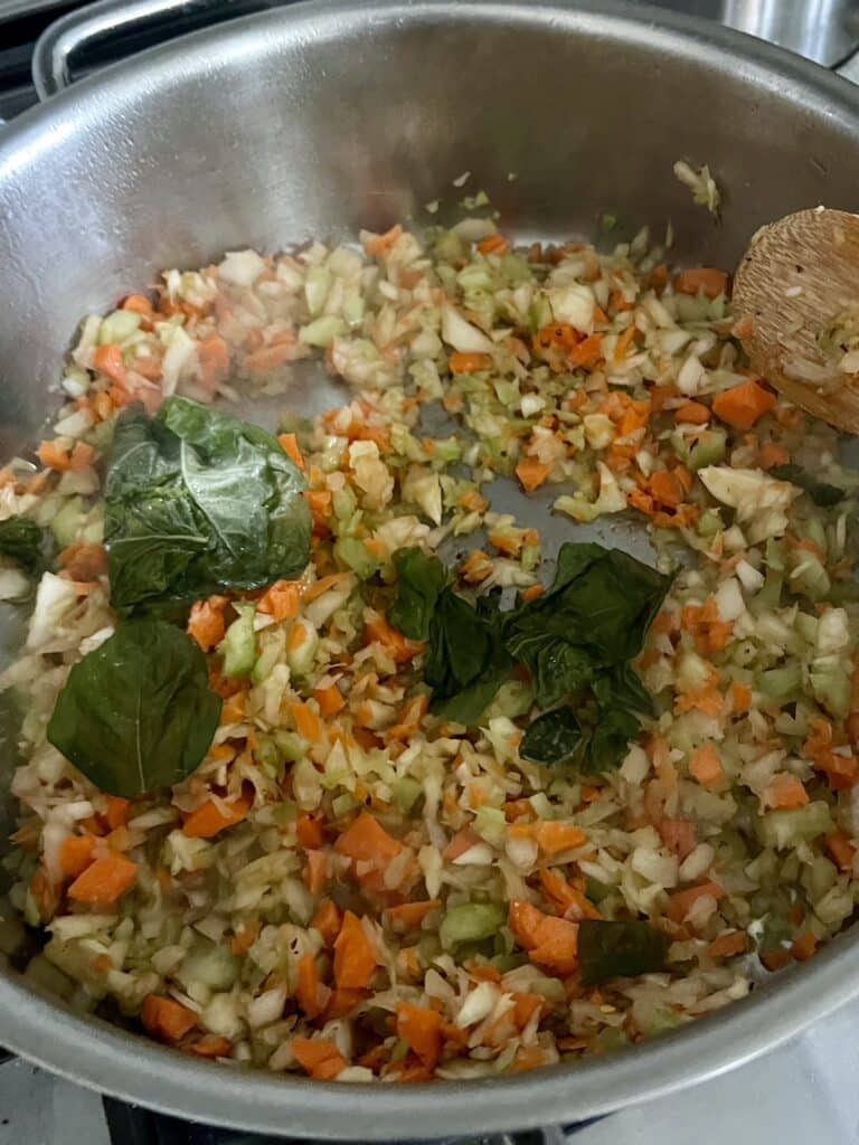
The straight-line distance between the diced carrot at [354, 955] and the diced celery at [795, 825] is 5 inches.
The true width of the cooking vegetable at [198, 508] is 2 inches.
